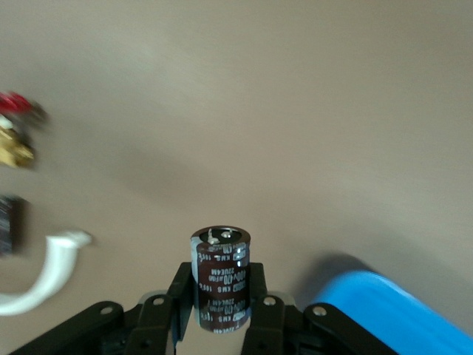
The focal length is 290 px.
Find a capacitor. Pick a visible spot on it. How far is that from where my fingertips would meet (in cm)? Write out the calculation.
Where the fingertips would meet: pixel (220, 289), depth ≈ 16.4 cm
Capacitor: pixel (221, 270), depth ≈ 13.7 cm
Forward = object depth − fingertip depth = 13.7 − 16.4 = -2.7 cm
Right of the fingertips ≈ 0.2 cm
Down from the fingertips ≈ -1.9 cm
Total distance = √(forward² + right² + down²) = √((-2.7)² + 0.2² + (-1.9)²) = 3.3 cm
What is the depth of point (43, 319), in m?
0.333
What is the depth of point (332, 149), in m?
0.284
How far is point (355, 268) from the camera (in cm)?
29.5
